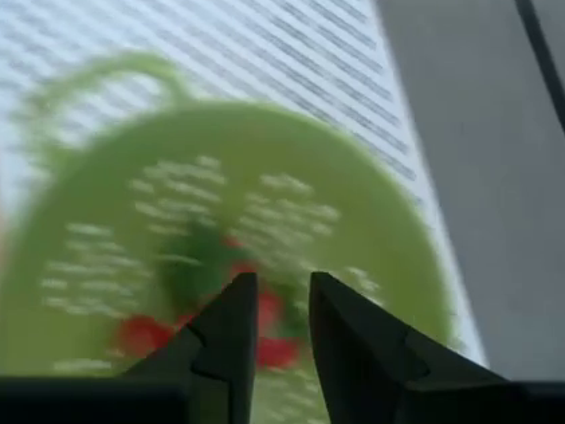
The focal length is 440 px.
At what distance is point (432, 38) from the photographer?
1576 mm

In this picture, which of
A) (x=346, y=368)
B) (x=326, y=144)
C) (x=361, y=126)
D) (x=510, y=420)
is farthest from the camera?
(x=361, y=126)

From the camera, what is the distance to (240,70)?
231 millimetres

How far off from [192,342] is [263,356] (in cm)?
12.4

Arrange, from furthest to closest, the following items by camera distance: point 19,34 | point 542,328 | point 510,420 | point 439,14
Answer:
point 439,14 → point 542,328 → point 19,34 → point 510,420

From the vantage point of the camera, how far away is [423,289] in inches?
6.52

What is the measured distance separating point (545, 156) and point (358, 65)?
1.635 metres

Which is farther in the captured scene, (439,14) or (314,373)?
(439,14)

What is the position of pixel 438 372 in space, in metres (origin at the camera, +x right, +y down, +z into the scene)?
(0.021, 0.022, 0.062)

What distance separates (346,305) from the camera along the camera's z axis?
0.086 meters

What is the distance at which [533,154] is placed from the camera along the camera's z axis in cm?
161.1

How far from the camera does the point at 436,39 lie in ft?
5.186

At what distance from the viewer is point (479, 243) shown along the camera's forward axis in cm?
147.0

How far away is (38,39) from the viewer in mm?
200

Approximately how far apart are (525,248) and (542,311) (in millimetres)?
209

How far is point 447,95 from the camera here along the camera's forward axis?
1547mm

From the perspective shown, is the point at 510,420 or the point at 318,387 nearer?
the point at 510,420

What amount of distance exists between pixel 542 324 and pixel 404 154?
150.2 cm

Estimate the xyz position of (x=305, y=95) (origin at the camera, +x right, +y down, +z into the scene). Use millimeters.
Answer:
(12, -63, 239)

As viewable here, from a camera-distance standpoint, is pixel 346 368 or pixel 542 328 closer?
pixel 346 368

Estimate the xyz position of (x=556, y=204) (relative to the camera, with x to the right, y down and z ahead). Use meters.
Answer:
(0.945, -0.026, 1.598)

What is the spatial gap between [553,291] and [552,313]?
71 mm

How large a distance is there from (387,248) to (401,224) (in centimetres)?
1.2
